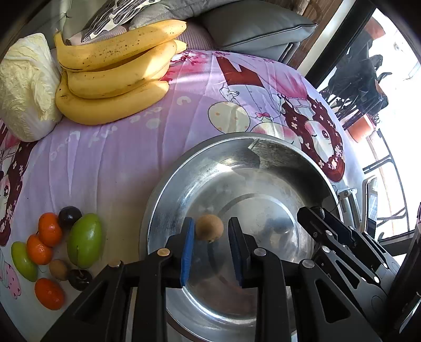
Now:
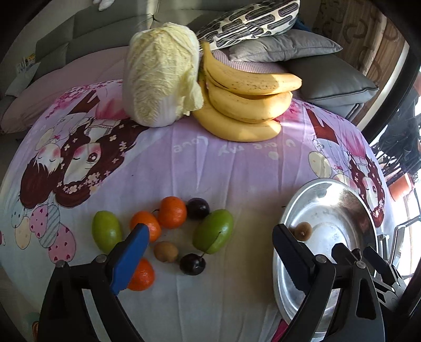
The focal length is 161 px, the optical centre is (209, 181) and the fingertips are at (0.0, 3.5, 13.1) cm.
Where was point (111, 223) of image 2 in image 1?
[20, 252]
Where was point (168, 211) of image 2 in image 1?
[42, 230]
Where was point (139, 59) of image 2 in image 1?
out of view
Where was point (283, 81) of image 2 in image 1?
[151, 31]
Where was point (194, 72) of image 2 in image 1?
[41, 74]
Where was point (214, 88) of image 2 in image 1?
[72, 75]
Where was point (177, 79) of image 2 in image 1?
[25, 90]
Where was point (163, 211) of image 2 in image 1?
[40, 232]
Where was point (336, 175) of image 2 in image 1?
[259, 125]
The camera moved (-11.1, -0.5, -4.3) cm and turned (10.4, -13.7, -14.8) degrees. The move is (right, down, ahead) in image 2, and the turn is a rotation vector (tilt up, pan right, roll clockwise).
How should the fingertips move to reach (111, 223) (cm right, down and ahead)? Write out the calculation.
Same point in image 1: (20, 252)
Lens distortion: too large to triangulate
Estimated depth: about 15.1 cm
Right of the camera: about -10.9 cm
Down from the camera: about 4.7 cm
From the fingertips = (right, down, depth) - fingertips = (-10.9, 4.7, 15.1) - (0.0, 3.5, 13.1) = (-10.9, 1.2, 2.0) cm
Between the fingers? no
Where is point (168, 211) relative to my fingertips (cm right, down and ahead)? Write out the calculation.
Same point in image 1: (42, 230)
Lens distortion: too large to triangulate
Estimated depth: about 16.4 cm
Right of the camera: about -4.4 cm
Down from the camera: about 3.2 cm
From the fingertips = (right, down, depth) - fingertips = (-4.4, 3.2, 16.4) - (0.0, 3.5, 13.1) = (-4.4, -0.3, 3.3) cm
Between the fingers? no
